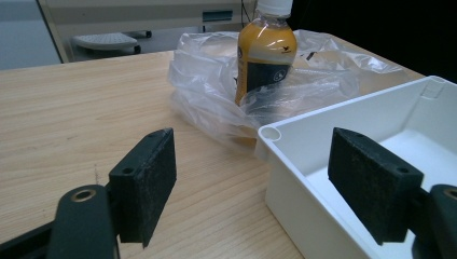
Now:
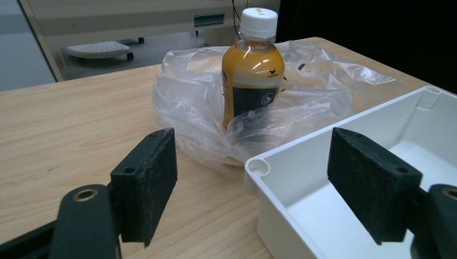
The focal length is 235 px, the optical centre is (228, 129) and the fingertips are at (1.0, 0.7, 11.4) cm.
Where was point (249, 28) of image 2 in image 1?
[266, 5]
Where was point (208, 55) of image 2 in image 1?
[221, 40]
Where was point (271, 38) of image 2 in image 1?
[286, 16]
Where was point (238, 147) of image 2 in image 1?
[252, 116]
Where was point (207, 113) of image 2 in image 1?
[221, 89]
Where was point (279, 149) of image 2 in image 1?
[290, 120]
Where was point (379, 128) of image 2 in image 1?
[384, 115]
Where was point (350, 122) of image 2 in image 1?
[357, 102]
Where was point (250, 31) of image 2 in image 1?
[267, 8]
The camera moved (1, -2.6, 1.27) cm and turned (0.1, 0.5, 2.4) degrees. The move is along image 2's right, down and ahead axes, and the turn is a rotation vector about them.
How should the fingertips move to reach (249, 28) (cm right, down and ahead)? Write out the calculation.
Match in image 1: (266, 5)
Lens distortion: small
With the camera's turn undone = (266, 5) rotated by (-0.1, -0.5, -2.4) degrees = (259, 4)
Parallax in y = 4 - 28 = -24 px
Pixels from centre = 4 - 129 = -125 px
Depth = (focal length * move down - pixels from centre * move ahead) / parallax = (235 * (-2.6) - (-125) * 1.27) / (-24) = (-611 - (-158.75)) / (-24) = -452.25 / (-24) = 18.8 cm
Right of the camera = (x - centre x) * depth / focal length = (249 - 228) * 18.8 / 235 = 1.7 cm
Down from the camera = (y - centre y) * depth / focal length = (28 - 129) * 18.8 / 235 = -8.1 cm
From the fingertips = (right, down, depth) - fingertips = (1.7, -8.1, 18.8) - (1.0, 0.7, 11.4) = (0.7, -8.8, 7.4) cm
Between the fingers? no
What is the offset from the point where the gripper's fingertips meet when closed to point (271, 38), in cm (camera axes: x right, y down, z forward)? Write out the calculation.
Match in image 1: (286, 16)
Lens distortion: small
With the camera's turn undone = (286, 16) rotated by (-0.1, -0.5, -2.4) degrees = (279, 14)
Parallax in y = 14 - 38 = -24 px
Pixels from centre = 14 - 129 = -115 px
Depth = (focal length * move down - pixels from centre * move ahead) / parallax = (235 * (-2.6) - (-115) * 1.27) / (-24) = (-611 - (-146.05)) / (-24) = -464.95 / (-24) = 19.4 cm
Right of the camera = (x - centre x) * depth / focal length = (271 - 228) * 19.4 / 235 = 3.5 cm
Down from the camera = (y - centre y) * depth / focal length = (38 - 129) * 19.4 / 235 = -7.5 cm
From the fingertips = (right, down, depth) - fingertips = (3.5, -7.5, 19.4) - (1.0, 0.7, 11.4) = (2.5, -8.2, 8.0) cm
Between the fingers? no
